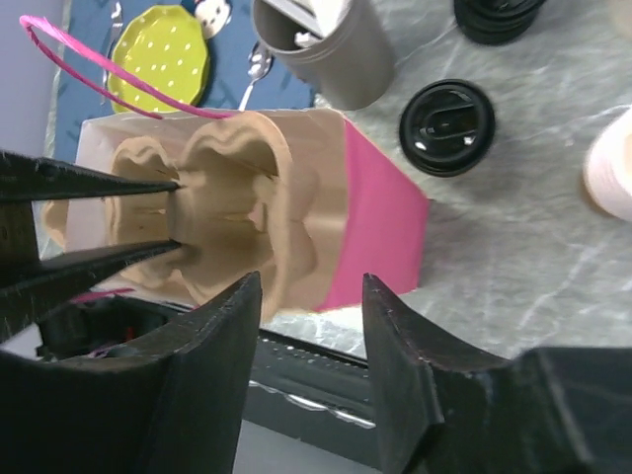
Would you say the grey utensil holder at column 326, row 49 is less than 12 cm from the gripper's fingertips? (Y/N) N
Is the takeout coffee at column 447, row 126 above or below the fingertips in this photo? above
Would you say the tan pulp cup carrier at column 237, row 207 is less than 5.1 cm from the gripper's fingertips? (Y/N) N
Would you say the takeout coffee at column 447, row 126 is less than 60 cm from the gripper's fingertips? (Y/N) Y
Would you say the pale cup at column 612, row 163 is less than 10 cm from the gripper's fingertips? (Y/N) N
